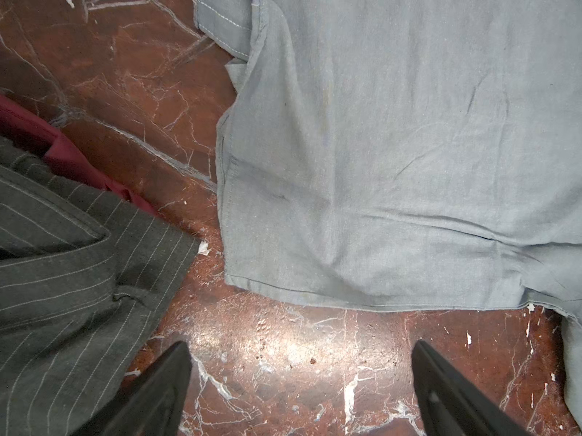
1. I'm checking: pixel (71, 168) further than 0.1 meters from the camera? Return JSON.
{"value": true}
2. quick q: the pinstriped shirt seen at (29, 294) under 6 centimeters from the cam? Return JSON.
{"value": false}
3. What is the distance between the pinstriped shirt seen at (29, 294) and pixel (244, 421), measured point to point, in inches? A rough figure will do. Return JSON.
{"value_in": 8}
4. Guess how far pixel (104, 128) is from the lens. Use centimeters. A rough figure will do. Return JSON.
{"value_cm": 22}
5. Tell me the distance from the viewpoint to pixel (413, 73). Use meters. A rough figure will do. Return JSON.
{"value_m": 0.24}
